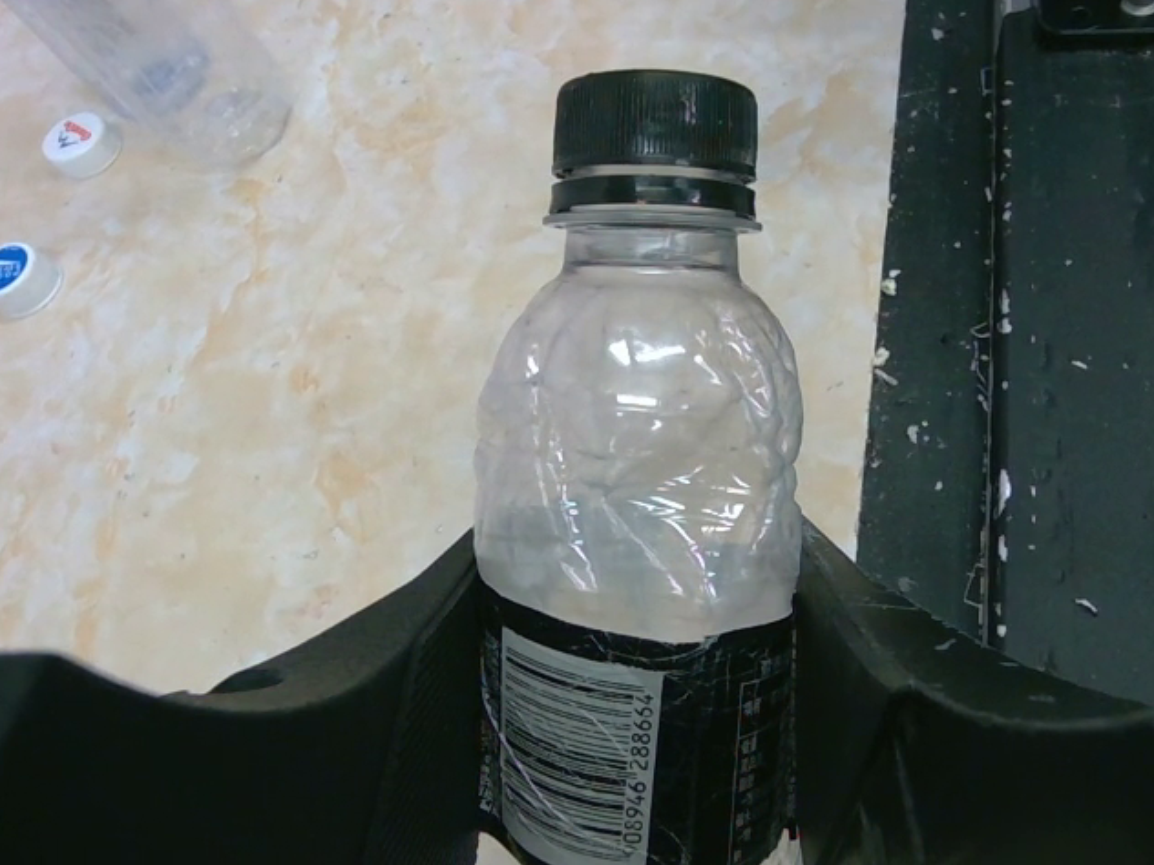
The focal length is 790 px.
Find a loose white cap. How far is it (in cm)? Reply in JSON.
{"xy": [79, 145], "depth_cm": 36.7}
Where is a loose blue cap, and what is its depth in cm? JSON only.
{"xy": [11, 278], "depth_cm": 33.1}
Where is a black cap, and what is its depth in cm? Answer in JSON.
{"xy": [654, 126], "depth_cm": 10.4}
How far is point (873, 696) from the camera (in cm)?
8.6
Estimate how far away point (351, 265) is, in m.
0.321
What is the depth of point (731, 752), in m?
0.102
